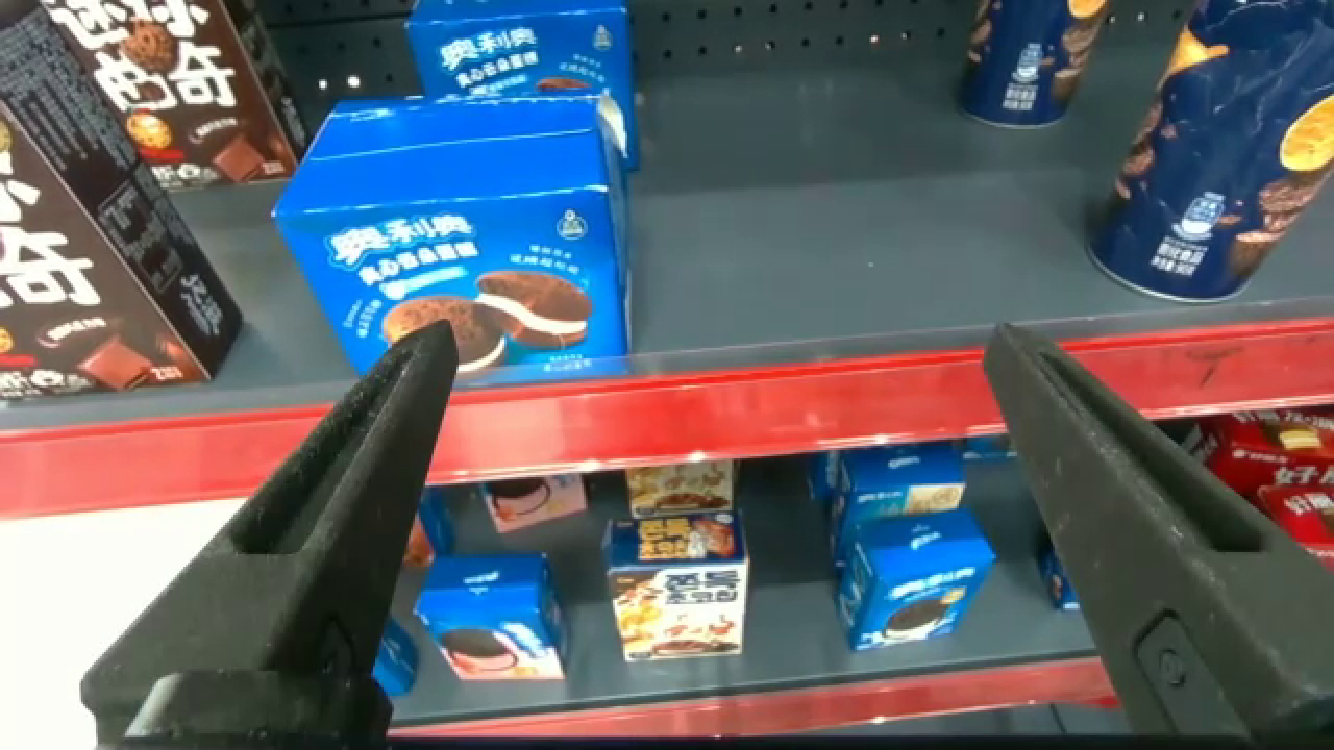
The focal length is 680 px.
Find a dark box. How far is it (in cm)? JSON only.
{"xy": [117, 309], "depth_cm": 25.7}
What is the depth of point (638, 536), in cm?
52.4
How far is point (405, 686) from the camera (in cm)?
60.0
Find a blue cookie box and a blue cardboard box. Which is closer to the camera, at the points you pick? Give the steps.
Blue cookie box: pixel (447, 190), depth ≈ 22.2 cm
Blue cardboard box: pixel (920, 561), depth ≈ 53.3 cm
Depths: 22.2 < 53.3
Answer: blue cookie box
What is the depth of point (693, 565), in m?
0.511
